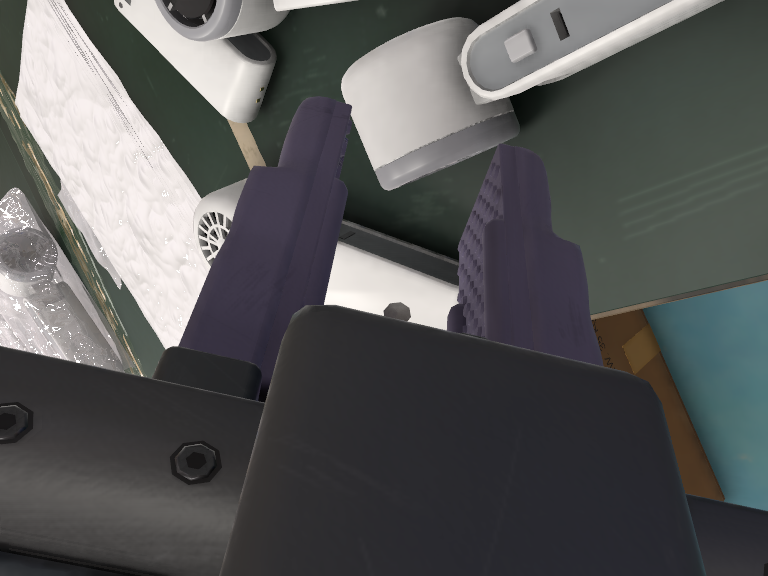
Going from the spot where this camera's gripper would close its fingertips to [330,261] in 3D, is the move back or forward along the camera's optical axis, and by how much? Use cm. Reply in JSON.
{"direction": "back", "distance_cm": 4.5}

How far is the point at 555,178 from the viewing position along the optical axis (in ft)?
0.93

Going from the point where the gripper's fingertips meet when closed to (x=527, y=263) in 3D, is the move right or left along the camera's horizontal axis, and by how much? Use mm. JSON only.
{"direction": "right", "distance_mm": 18}

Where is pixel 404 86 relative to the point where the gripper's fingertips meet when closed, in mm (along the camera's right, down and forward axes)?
(2, -46, 92)

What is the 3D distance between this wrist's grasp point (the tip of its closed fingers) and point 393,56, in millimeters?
107

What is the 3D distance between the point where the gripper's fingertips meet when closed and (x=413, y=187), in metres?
0.18

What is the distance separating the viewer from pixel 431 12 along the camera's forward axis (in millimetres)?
295

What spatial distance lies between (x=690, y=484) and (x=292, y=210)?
116.1 centimetres

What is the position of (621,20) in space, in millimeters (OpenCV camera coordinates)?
(66, -74, 199)

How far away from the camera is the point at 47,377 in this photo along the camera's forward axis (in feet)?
0.23

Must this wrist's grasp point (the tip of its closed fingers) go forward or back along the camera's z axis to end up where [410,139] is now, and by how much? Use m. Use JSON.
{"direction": "forward", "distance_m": 0.096}

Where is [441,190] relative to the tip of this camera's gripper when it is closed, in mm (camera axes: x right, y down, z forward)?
(21, -20, 171)

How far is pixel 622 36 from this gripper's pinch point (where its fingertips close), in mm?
87

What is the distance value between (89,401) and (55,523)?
1.3 centimetres

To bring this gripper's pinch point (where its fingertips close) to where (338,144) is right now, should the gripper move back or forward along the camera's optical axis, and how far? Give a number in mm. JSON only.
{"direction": "back", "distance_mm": 23}

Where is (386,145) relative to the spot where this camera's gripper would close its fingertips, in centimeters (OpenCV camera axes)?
(-0.5, -2.7, 10.3)

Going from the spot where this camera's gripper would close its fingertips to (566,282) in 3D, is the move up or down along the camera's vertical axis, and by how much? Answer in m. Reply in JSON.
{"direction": "down", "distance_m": 0.023}

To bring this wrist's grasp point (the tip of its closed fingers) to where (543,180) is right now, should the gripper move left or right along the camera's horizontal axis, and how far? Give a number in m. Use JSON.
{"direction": "right", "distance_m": 0.026}

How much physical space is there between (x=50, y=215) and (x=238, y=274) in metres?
0.67

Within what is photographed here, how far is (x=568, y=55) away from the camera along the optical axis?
0.691 ft
